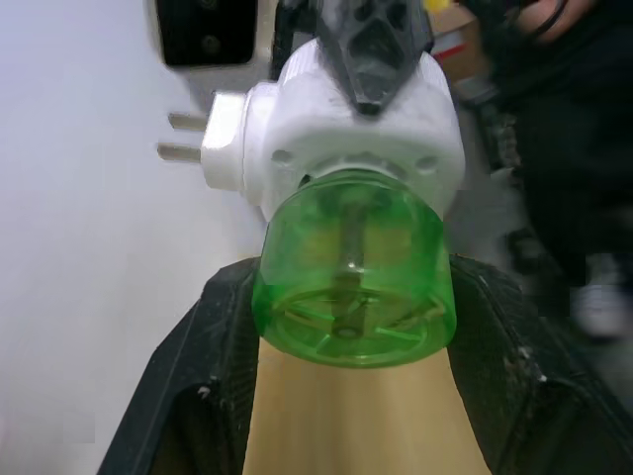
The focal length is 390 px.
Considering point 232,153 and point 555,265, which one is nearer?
point 232,153

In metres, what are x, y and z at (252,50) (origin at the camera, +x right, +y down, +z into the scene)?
(-0.026, -0.076, 0.160)

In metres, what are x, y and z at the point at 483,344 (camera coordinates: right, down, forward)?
(0.030, 0.020, 0.070)

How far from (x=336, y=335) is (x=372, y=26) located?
0.073m

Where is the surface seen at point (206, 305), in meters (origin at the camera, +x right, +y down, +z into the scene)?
(-0.021, 0.013, 0.073)

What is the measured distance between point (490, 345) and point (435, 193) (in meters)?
0.042

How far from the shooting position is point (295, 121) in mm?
87

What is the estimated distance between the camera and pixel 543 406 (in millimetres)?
59

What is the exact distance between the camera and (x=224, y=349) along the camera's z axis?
0.207 feet

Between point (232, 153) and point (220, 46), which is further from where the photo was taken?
point (220, 46)

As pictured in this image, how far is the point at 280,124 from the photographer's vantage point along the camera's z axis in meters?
0.091

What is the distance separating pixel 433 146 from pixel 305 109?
0.098ft

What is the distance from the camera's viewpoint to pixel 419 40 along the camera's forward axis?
9.7 centimetres

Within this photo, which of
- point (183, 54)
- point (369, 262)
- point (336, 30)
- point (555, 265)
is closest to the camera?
point (369, 262)

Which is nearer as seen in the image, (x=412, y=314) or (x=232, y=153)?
(x=412, y=314)

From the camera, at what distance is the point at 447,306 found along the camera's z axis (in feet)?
0.237

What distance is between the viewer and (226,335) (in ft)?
0.215

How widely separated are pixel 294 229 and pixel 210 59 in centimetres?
11.1

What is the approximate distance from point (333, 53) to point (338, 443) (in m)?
0.313

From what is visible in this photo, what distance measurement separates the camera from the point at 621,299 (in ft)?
2.778

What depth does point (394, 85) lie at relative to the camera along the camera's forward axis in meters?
0.084

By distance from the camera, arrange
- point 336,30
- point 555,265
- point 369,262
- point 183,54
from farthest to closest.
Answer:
point 555,265 → point 183,54 → point 336,30 → point 369,262
